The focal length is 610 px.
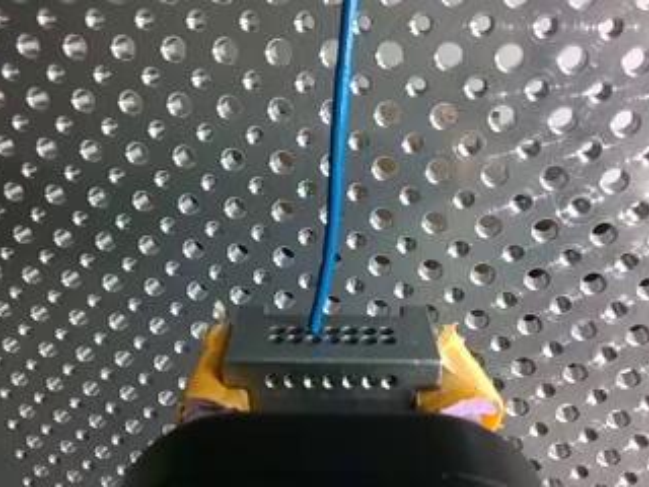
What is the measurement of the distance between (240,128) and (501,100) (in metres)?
0.096

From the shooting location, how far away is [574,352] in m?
0.244

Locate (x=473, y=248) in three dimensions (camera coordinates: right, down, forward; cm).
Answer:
(5.7, 0.2, 23.5)

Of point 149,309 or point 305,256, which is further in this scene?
point 149,309

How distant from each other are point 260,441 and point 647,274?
7.72 inches

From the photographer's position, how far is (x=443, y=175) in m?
0.228

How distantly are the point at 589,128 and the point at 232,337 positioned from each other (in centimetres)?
15.4

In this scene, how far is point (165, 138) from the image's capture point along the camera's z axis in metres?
0.243

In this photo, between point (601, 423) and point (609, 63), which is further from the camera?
point (601, 423)

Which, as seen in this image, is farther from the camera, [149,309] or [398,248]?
[149,309]

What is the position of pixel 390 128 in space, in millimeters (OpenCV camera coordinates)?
(24, -42, 224)

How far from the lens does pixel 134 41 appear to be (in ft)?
0.755

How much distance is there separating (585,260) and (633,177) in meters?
0.034

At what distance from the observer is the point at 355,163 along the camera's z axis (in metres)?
0.231

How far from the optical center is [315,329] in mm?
119

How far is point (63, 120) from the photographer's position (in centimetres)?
25.0

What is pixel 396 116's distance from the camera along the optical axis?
0.732 ft

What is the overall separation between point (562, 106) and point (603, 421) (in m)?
0.132

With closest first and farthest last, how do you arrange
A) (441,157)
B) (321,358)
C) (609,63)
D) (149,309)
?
1. (321,358)
2. (609,63)
3. (441,157)
4. (149,309)

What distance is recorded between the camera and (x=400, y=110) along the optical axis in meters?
0.221

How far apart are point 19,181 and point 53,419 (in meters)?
0.128

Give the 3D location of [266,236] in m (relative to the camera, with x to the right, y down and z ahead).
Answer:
(-0.024, -0.003, 0.252)

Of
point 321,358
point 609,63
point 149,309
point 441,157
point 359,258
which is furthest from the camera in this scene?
point 149,309
